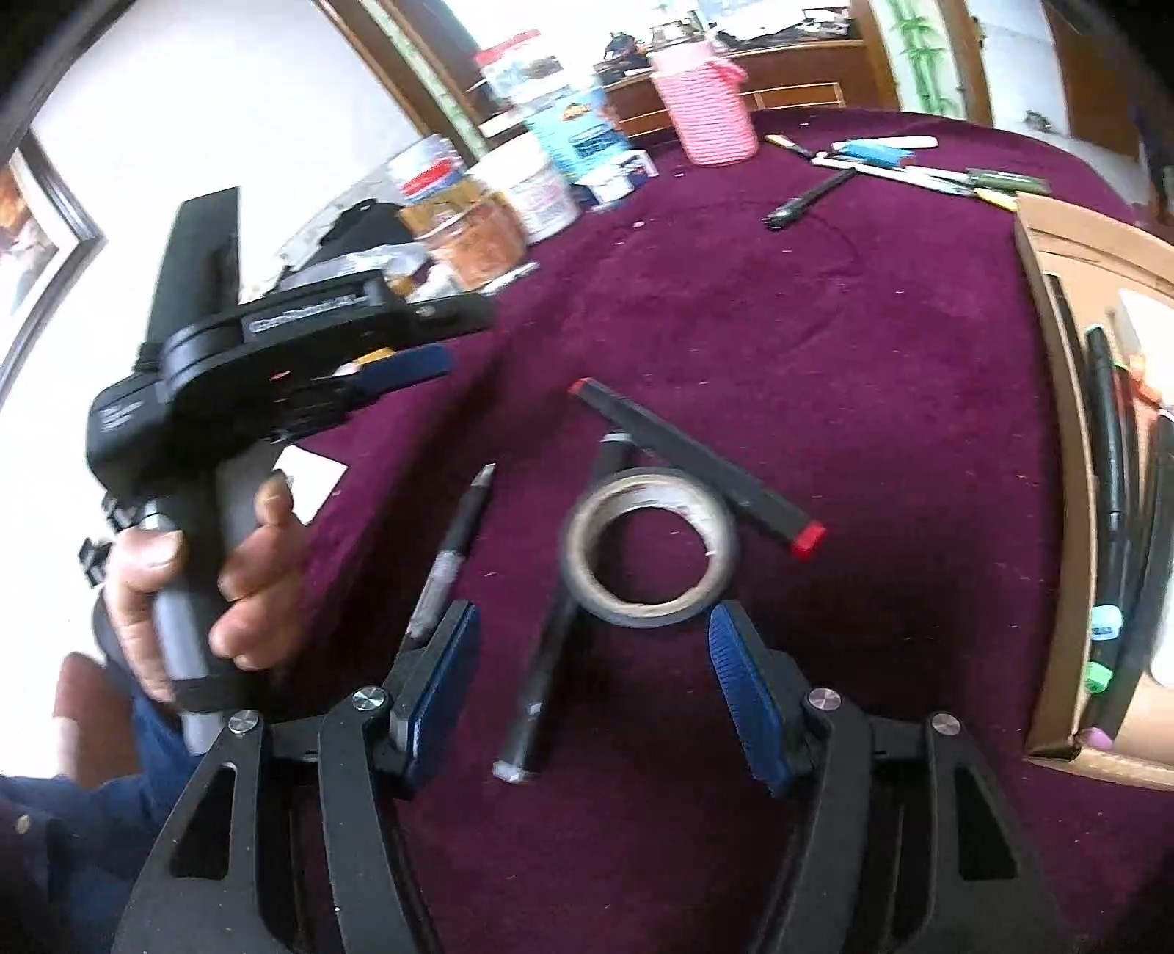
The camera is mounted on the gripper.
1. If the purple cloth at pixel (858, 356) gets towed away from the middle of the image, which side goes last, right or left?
left
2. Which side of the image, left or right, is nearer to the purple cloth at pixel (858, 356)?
right
